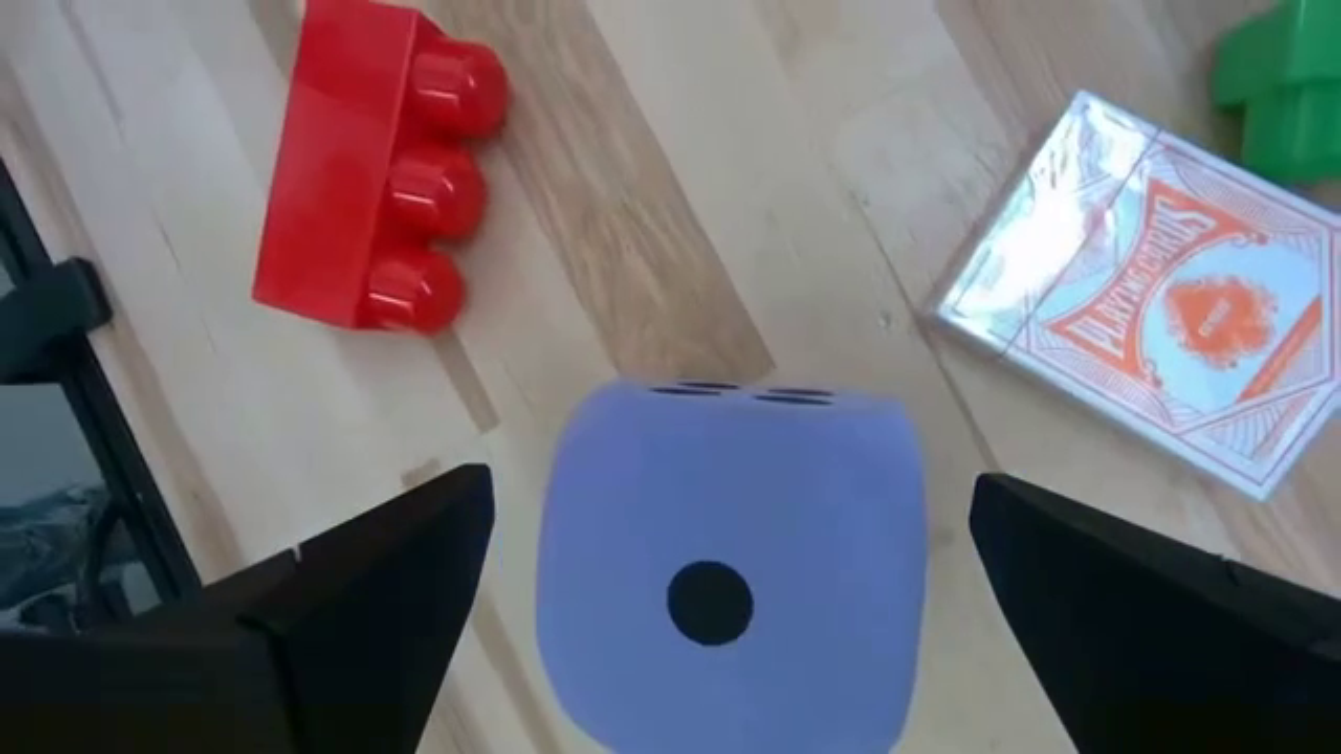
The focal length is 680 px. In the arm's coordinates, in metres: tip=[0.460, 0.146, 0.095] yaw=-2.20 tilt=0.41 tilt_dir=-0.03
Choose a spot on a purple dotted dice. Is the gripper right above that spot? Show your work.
Purple dotted dice: pixel (723, 558)
Where the gripper would land: (755, 473)
Gap right in the picture ~ -0.006 m
Gap up in the picture ~ -0.018 m
Picture right, in the arm's axes = (cos(yaw), sin(yaw)) = (cos(-2.20), sin(-2.20)) = (-0.589, -0.808)
Picture up, in the arm's axes = (-sin(yaw), cos(yaw)) = (0.808, -0.589)
Move = gap right * picture right + gap up * picture up = -0.006 * (-0.589, -0.808) + (-0.018) * (0.808, -0.589) = (-0.011, 0.015) m
Goal = tip + move = (0.460, 0.146) + (-0.011, 0.015) = (0.449, 0.161) m
Distance to move = sqrt((-0.011)**2 + 0.015**2) = 0.019 m
Lined up (within 0.02 m)? 0.019 < 0.02, so yes
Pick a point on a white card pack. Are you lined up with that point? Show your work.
White card pack: pixel (1145, 294)
Where the gripper would land: (755, 473)
Gap right in the picture ~ 0.089 m
Gap up in the picture ~ 0.039 m
Picture right, in the arm's axes = (cos(yaw), sin(yaw)) = (cos(-2.20), sin(-2.20)) = (-0.589, -0.808)
Picture up, in the arm's axes = (-sin(yaw), cos(yaw)) = (0.808, -0.589)
Move = gap right * picture right + gap up * picture up = 0.089 * (-0.589, -0.808) + 0.039 * (0.808, -0.589) = (-0.021, -0.095) m
Goal = tip + move = (0.460, 0.146) + (-0.021, -0.095) = (0.439, 0.051) m
Distance to move = sqrt((-0.021)**2 + (-0.095)**2) = 0.097 m
Lined up (within 0.02 m)? 0.097 >= 0.02, so no
